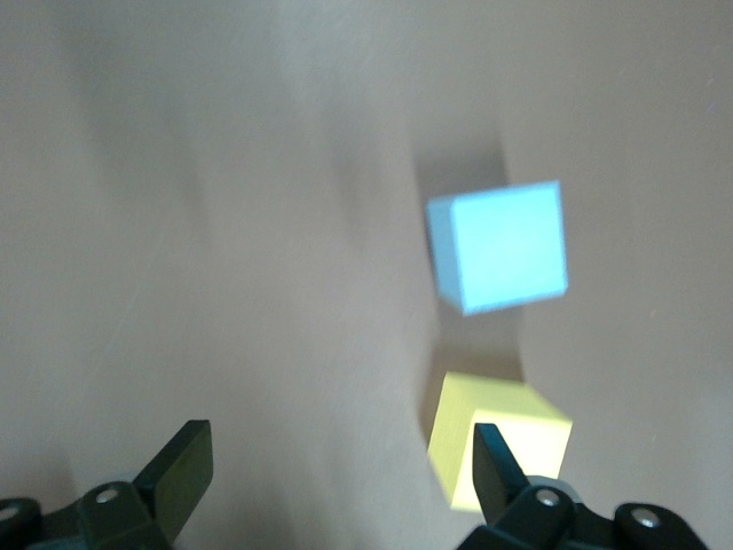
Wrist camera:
- Gripper aimed at the light blue cube near (497, 240), within 0.04 meters?
- no
- how far till the fingertips are even with the light blue cube near (497, 240)
- approximately 0.082 meters
- How much lateral travel brings the tool tip in line with the yellow block near (535, 430)?
- right 0.107 meters
- Teleop check — nudging the hand 0.2 meters forward, would it still be short of the yellow block near (535, 430)?
- no
